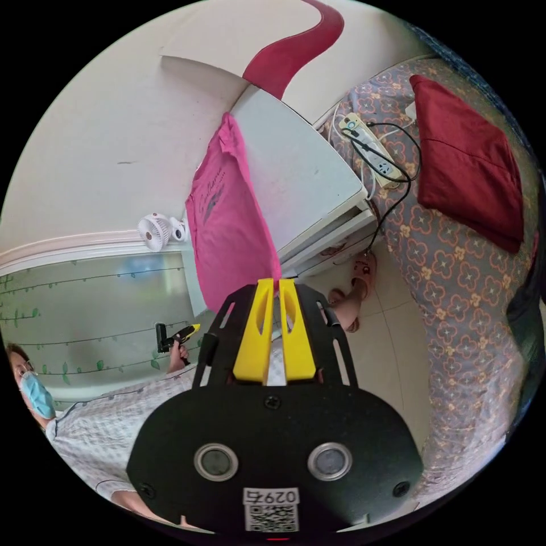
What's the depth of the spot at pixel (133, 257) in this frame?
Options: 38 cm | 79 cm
79 cm
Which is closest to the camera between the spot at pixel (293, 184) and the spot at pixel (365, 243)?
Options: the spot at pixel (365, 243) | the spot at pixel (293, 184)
the spot at pixel (293, 184)
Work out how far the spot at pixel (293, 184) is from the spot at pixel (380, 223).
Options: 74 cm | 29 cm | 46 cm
29 cm
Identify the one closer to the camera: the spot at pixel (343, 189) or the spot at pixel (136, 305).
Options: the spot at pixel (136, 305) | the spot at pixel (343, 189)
the spot at pixel (343, 189)
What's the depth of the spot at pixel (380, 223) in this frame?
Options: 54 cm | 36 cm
36 cm
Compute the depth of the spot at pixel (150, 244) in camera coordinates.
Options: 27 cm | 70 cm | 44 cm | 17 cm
70 cm
